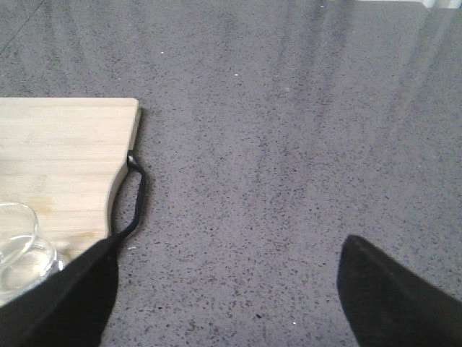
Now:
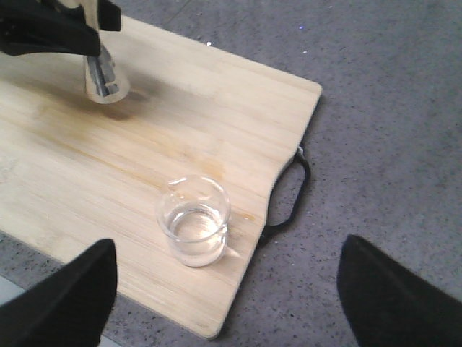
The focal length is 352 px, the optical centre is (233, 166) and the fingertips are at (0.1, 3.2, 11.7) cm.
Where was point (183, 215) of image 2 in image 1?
[9, 260]
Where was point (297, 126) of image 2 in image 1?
[121, 138]
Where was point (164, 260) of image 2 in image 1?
out of view
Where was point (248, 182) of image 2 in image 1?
[81, 203]
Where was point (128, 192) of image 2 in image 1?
out of view
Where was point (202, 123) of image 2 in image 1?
[20, 168]
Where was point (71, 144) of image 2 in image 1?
out of view
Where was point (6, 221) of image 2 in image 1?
out of view
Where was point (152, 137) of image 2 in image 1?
out of view
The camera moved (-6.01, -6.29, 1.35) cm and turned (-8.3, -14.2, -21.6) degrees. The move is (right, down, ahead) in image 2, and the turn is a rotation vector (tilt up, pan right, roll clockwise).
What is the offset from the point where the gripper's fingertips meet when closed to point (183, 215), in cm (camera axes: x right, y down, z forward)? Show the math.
Match in image 1: (9, 260)
Lens distortion: small
With the camera's turn undone = (9, 260) rotated by (8.3, 14.2, 21.6) degrees = (110, 138)
Parallax in y = 138 − 215 = -77 px
Pixels from centre = 138 − 166 = -28 px
Depth = (focal length × move down − pixels from centre × move ahead) ÷ parallax = (352 × (-6.29) − (-28) × 1.35) ÷ (-77) = (-2214.08 − (-37.8)) ÷ (-77) = -2176.28 ÷ (-77) = 28.3 cm
Right of the camera = (x − centre x) × depth ÷ focal length = (183 − 233) × 28.3 ÷ 352 = -4.0 cm
Down from the camera = (y − centre y) × depth ÷ focal length = (215 − 166) × 28.3 ÷ 352 = 3.9 cm
From the fingertips = (right, down, depth) − fingertips = (-4.0, 3.9, 28.3) − (0.1, 3.2, 11.7) = (-4.1, 0.7, 16.6) cm
Between the fingers? no
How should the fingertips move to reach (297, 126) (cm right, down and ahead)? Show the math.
Match in image 1: (121, 138)
Lens distortion: small
With the camera's turn undone = (121, 138) rotated by (8.3, 14.2, 21.6) degrees = (235, 66)
Parallax in x = 235 − 297 = -62 px
Pixels from centre = 235 − 233 = 2 px
Depth = (focal length × move right − pixels from centre × move ahead) ÷ parallax = (352 × (-6.01) − 2 × 1.35) ÷ (-62) = (-2115.52 − 2.7) ÷ (-62) = -2118.22 ÷ (-62) = 34.2 cm
Right of the camera = (x − centre x) × depth ÷ focal length = (297 − 233) × 34.2 ÷ 352 = 6.2 cm
Down from the camera = (y − centre y) × depth ÷ focal length = (126 − 166) × 34.2 ÷ 352 = -3.9 cm
From the fingertips = (right, down, depth) − fingertips = (6.2, -3.9, 34.2) − (0.1, 3.2, 11.7) = (6.1, -7.1, 22.5) cm
Between the fingers? no
